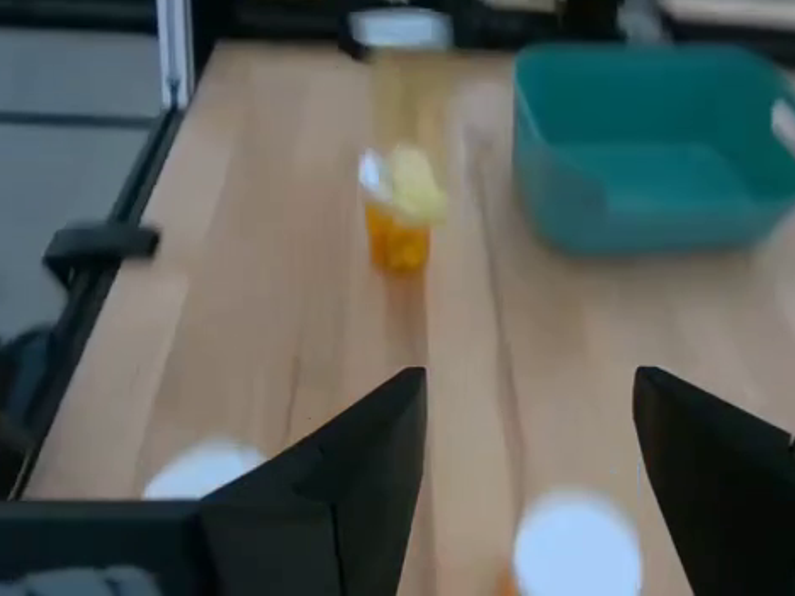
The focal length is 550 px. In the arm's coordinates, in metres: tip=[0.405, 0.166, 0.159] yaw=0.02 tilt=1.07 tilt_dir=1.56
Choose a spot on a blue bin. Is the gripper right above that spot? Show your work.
Blue bin: at (675, 146)
Going straight down, the gripper lands at: (477, 590)
Gap right in the image ≈ 0.161 m
Gap up in the image ≈ 0.333 m
Image right, in the arm's axes = (cos(yaw), sin(yaw)) = (cos(0.02), sin(0.02)) = (1.000, 0.020)
Image up, in the arm's axes = (-sin(yaw), cos(yaw)) = (-0.020, 1.000)
Move = gap right · image right + gap up · image up = 0.161 · (1.000, 0.020) + 0.333 · (-0.020, 1.000) = (0.154, 0.336) m
Goal = tip + move = (0.405, 0.166) + (0.154, 0.336) = (0.559, 0.502) m
Length of the move = √(0.154² + 0.336²) = 0.370 m
Lined up (within 0.02 m)? 0.370 ≥ 0.02, so no
